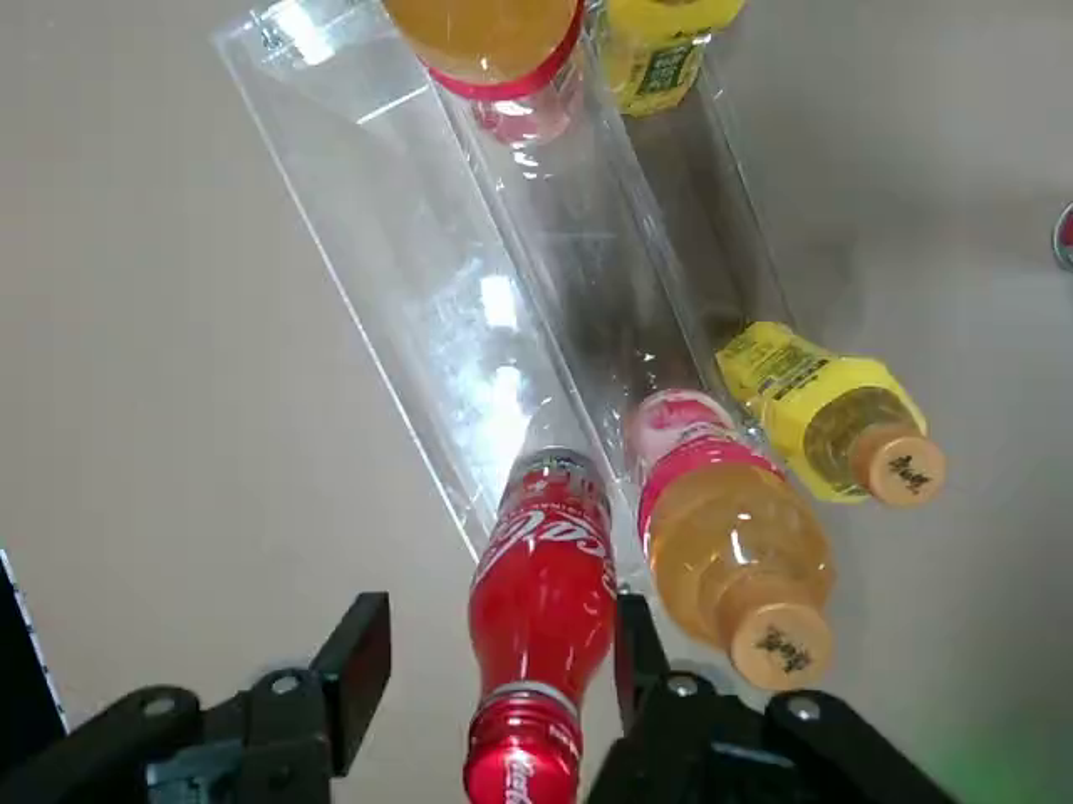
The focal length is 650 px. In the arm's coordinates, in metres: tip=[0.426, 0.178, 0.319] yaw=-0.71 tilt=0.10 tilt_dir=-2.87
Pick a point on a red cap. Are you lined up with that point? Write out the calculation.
Red cap: pixel (523, 769)
Where the gripper would land: (542, 465)
Error right in the picture ≈ 0.006 m, after correcting for the viewing angle (in raw pixels, the point is left of the landing spot)
Error up in the picture ≈ -0.028 m
Picture right, in the arm's axes = (cos(yaw), sin(yaw)) = (cos(-0.71), sin(-0.71)) = (0.758, -0.652)
Picture up, in the arm's axes = (-sin(yaw), cos(yaw)) = (0.652, 0.758)
Move = error right × picture right + error up × picture up = 0.006 × (0.758, -0.652) + (-0.028) × (0.652, 0.758) = (-0.014, -0.025) m
Goal = tip + move = (0.426, 0.178) + (-0.014, -0.025) = (0.412, 0.153) m
Length of the move = √((-0.014)² + (-0.025)²) = 0.029 m
Lined up (within 0.02 m)? 0.029 ≥ 0.02, so no
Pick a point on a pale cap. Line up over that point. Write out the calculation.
Pale cap: pixel (780, 644)
Where the gripper would land: (542, 465)
Error right in the picture ≈ 0.074 m
Error up in the picture ≈ -0.022 m
Picture right, in the arm's axes = (cos(yaw), sin(yaw)) = (cos(-0.71), sin(-0.71)) = (0.758, -0.652)
Picture up, in the arm's axes = (-sin(yaw), cos(yaw)) = (0.652, 0.758)
Move = error right × picture right + error up × picture up = 0.074 × (0.758, -0.652) + (-0.022) × (0.652, 0.758) = (0.042, -0.065) m
Goal = tip + move = (0.426, 0.178) + (0.042, -0.065) = (0.468, 0.113) m
Length of the move = √(0.042² + (-0.065)²) = 0.077 m
Lined up before moving (within 0.02 m)? 0.077 ≥ 0.02, so no
